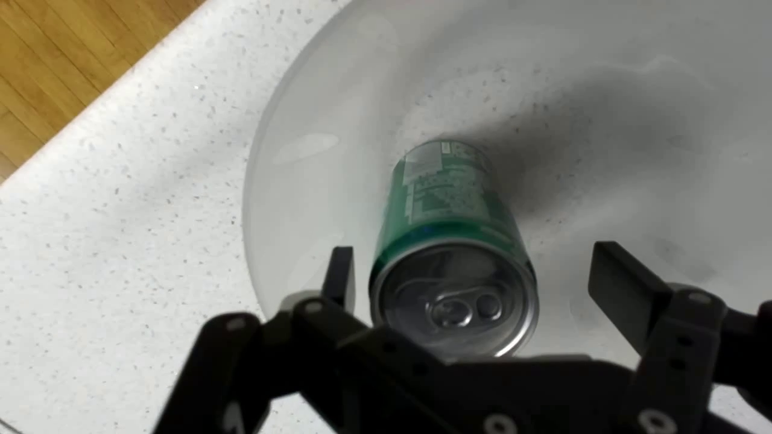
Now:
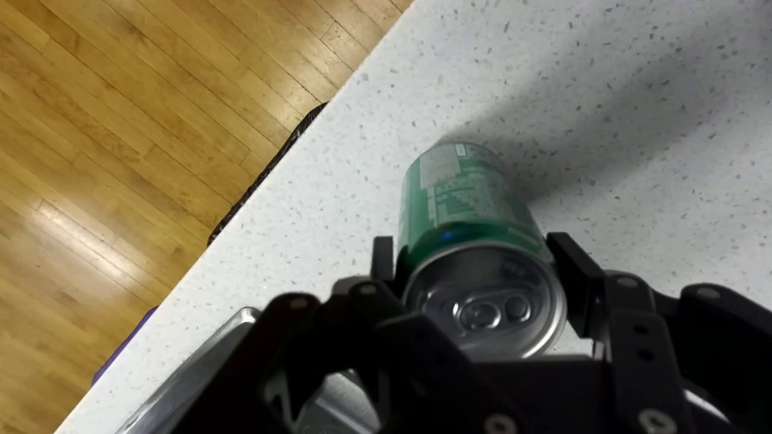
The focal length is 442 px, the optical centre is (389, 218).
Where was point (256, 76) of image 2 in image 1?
[130, 66]
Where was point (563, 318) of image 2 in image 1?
moved
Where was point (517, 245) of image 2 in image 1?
moved
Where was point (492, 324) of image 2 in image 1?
moved
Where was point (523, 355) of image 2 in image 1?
moved
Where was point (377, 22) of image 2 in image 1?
hidden
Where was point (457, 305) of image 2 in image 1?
moved
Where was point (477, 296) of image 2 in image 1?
moved
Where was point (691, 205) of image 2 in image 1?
hidden
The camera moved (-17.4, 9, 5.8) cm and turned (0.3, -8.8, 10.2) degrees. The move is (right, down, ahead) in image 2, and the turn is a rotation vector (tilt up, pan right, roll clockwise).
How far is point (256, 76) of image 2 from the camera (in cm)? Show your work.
Match in image 1: (130, 66)
Lens distortion: small
Corrected for the turn = (130, 66) rotated by (-0.3, 8.8, -10.2) degrees = (194, 119)
Disparity in x = 194 - 256 = -62 px
Pixels from centre = 194 - 389 = -195 px
Depth = (focal length · move right - pixels from centre · move ahead) / disparity = (442 · (-17.4) - (-195) · 5.8) / (-62) = (-7690.8 - (-1131)) / (-62) = -6559.8 / (-62) = 105.8 cm
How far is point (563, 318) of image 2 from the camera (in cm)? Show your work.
Match in image 1: it moved, so can't triangulate
Estimated depth ≈ 13.8 cm
